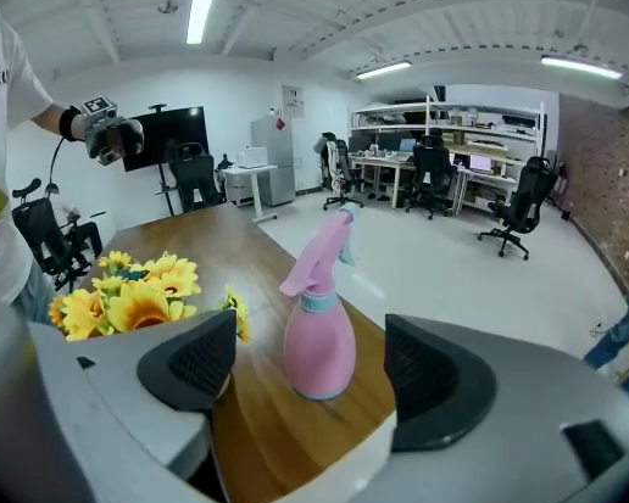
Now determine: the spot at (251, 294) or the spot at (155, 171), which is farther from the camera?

The spot at (155, 171)

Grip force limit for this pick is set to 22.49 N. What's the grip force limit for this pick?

22.49 N

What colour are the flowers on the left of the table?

Yellow

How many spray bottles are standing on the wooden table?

There is one spray bottle on the table.

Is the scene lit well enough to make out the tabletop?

Yes, the room is brightly lit and the tabletop is clear.

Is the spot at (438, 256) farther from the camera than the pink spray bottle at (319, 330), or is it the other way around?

The spot at (438, 256)

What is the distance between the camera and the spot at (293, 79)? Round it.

2.5 metres

